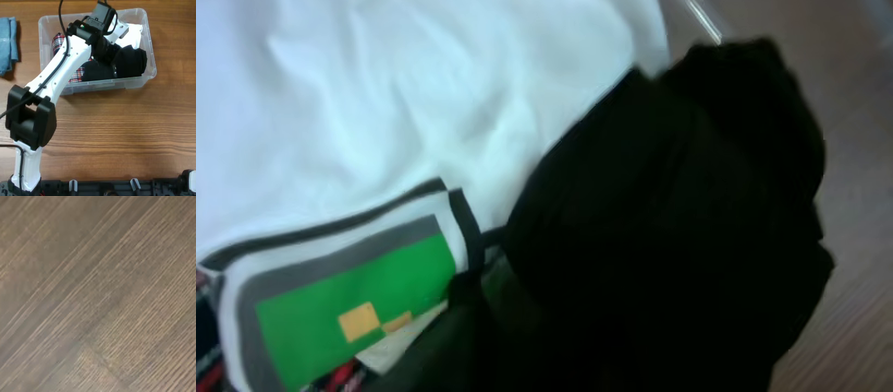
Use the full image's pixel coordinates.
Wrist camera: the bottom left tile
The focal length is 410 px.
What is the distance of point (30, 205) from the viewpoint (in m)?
0.416

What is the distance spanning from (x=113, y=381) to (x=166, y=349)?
5.5 cm

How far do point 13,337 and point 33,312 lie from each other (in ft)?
0.106

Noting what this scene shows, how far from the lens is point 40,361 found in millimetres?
389

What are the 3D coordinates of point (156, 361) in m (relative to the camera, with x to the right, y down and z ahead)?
(0.051, 0.059, 0.362)

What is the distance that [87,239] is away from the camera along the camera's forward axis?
395 mm

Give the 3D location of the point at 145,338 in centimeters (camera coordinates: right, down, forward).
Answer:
(4.1, 4.0, 36.8)

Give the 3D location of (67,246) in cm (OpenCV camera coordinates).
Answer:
(-3.1, -4.6, 39.9)

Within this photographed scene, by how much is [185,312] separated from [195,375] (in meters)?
0.054

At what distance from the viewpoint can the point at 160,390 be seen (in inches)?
14.09

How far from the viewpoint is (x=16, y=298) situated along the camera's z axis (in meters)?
0.405

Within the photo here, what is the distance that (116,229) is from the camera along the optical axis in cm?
38.9

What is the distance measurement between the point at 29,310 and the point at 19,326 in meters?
0.018

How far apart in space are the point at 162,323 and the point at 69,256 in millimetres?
110

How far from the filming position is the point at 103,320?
0.379 metres

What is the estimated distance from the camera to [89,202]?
15.76 inches

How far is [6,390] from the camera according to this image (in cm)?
39.4

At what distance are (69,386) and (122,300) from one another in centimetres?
9.3
